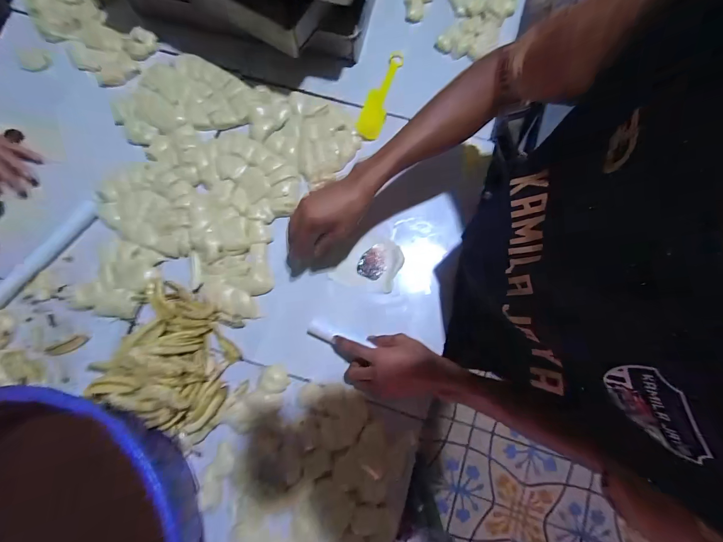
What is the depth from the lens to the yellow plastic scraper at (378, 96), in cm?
58.2
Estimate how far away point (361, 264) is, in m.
0.515
